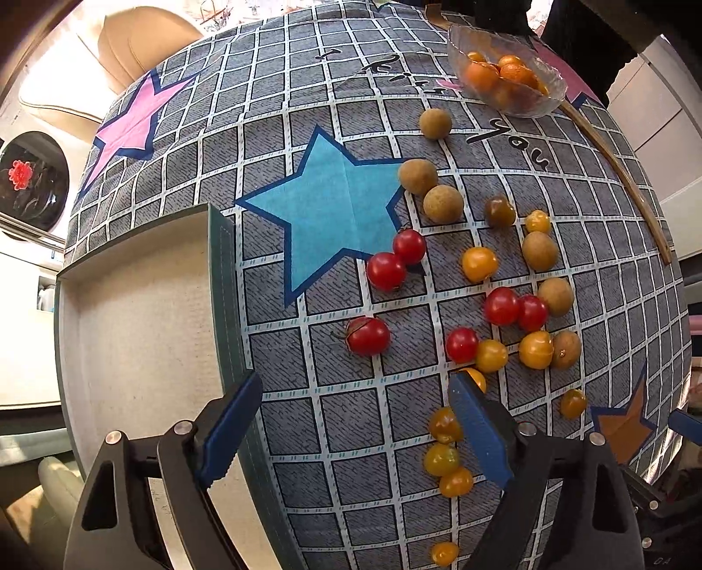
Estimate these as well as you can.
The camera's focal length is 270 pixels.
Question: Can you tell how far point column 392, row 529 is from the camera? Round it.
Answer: I'd say 14cm.

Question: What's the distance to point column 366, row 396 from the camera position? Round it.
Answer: It's about 15cm away.

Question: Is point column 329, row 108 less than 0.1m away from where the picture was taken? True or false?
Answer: false

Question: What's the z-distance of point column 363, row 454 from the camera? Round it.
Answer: Somewhere near 15cm.

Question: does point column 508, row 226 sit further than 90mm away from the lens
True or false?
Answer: true

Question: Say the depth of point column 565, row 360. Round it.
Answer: About 13cm from the camera.

